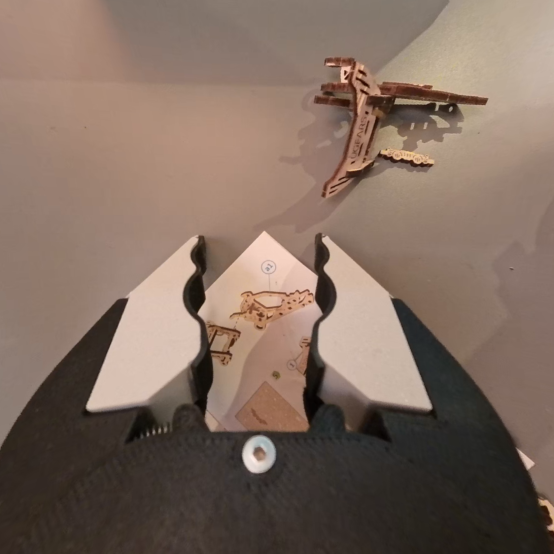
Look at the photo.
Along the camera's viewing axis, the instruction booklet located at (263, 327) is 0.14 m out.
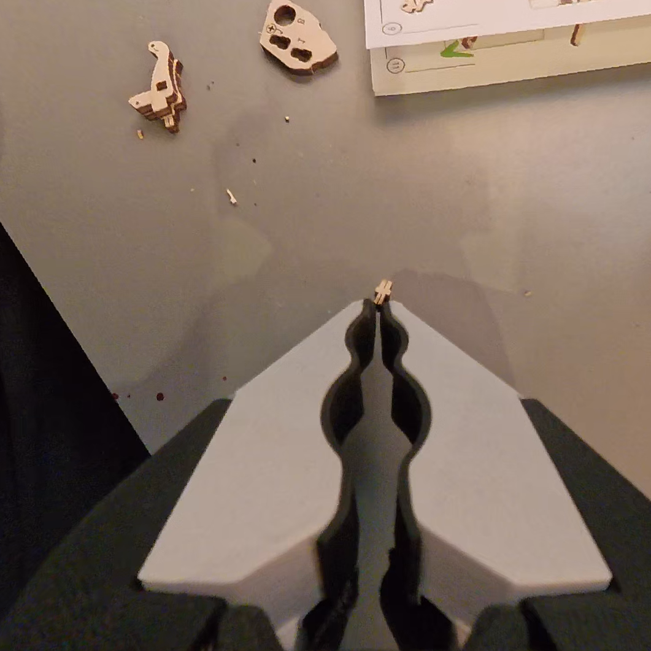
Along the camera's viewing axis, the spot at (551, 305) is 0.15 m out.
